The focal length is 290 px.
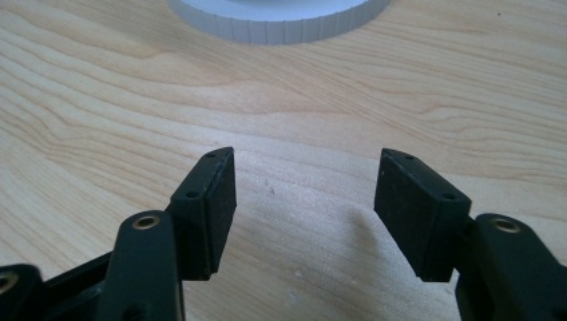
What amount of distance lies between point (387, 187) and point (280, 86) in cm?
8.6

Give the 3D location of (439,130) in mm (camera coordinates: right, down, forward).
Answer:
(75, -14, 139)

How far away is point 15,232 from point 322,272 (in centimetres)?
12.4

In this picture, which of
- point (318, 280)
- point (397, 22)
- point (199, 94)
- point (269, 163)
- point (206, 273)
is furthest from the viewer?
point (397, 22)

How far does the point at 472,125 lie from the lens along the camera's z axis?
0.459 ft

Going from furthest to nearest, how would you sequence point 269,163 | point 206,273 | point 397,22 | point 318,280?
point 397,22
point 269,163
point 318,280
point 206,273

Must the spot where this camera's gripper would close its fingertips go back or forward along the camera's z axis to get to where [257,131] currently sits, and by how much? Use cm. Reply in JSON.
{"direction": "forward", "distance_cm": 2.7}

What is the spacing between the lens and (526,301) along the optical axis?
0.047 m

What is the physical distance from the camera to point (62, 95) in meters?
0.154

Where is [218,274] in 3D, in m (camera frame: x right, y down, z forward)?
(-0.024, 0.042, 0.107)

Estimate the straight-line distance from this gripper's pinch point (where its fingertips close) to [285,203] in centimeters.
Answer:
1.6

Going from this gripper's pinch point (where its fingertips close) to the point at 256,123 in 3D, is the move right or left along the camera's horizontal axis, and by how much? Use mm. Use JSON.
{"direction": "left", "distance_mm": 22}

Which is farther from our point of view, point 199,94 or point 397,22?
point 397,22

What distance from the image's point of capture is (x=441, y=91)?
0.496 ft

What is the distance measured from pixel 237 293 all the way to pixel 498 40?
0.651 feet

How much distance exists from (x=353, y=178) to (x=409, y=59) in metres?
0.085

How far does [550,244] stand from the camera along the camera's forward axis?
0.111m

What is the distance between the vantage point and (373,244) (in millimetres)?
112

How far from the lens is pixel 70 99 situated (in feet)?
0.502

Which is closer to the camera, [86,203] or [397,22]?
[86,203]

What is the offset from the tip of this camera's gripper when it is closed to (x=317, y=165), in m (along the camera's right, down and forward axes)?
(0.007, -0.004, 0.018)

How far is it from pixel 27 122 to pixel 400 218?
0.583ft

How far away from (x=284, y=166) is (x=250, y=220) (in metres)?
0.028

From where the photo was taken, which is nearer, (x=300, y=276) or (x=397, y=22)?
(x=300, y=276)

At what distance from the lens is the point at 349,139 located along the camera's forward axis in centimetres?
13.7

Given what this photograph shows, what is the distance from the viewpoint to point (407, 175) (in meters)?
0.081

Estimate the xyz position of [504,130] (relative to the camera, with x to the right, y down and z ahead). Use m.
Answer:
(0.106, -0.014, 0.138)
